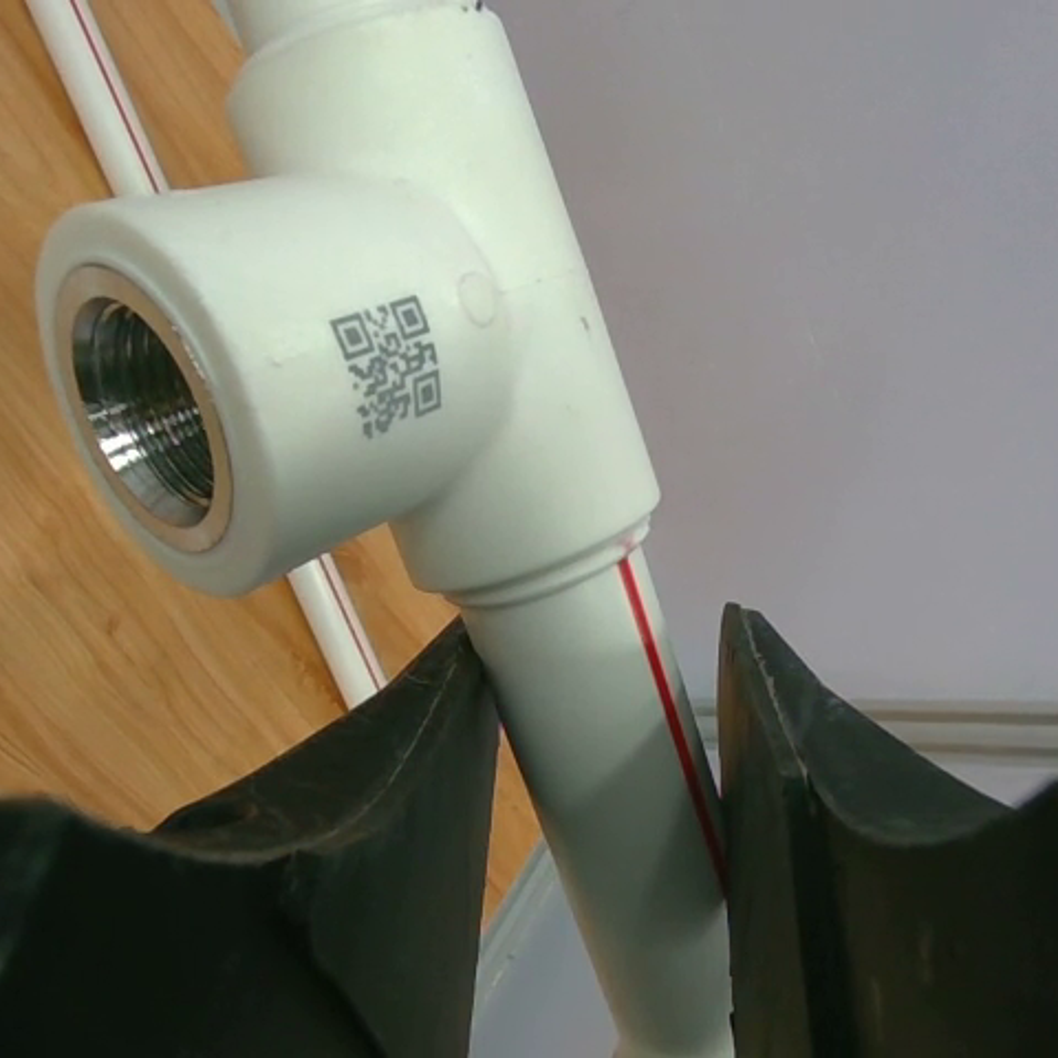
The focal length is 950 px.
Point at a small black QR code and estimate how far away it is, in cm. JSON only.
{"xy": [389, 351], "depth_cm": 8.8}
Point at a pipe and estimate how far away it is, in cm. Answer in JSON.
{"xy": [329, 320], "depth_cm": 8.4}
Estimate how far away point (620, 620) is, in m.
0.118
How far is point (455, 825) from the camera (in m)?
0.103
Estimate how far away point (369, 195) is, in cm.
9.4
